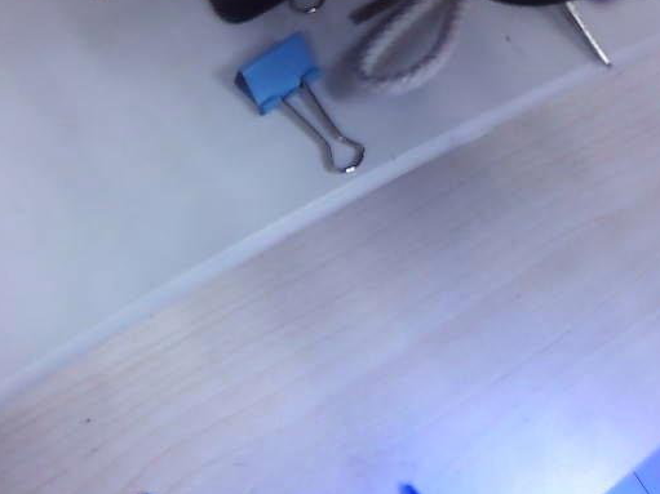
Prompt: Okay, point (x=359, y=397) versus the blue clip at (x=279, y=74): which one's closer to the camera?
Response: Going with the blue clip at (x=279, y=74).

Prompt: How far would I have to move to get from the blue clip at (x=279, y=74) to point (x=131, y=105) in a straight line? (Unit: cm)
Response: Just about 4.9cm.

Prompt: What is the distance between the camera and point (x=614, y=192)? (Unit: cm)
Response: Roughly 28.8cm from the viewpoint.

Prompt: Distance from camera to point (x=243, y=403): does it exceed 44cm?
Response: no

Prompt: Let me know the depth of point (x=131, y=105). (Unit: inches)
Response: Close to 7.6in.

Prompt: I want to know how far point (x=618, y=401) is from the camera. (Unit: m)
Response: 0.258m from the camera.

